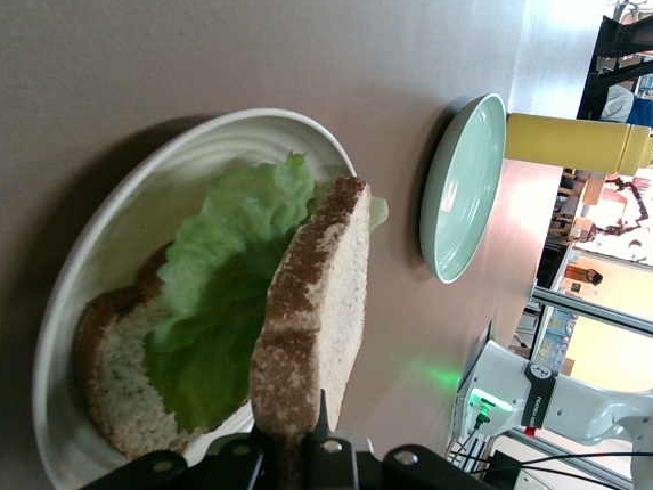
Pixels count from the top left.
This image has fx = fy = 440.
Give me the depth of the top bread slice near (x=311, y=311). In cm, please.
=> By my estimate, the top bread slice near (x=311, y=311) is 12.9 cm from the camera.
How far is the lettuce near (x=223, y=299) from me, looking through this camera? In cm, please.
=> In this image, the depth of the lettuce near (x=223, y=299) is roughly 17.2 cm.
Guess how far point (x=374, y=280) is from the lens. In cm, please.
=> Point (x=374, y=280) is at a depth of 38.0 cm.
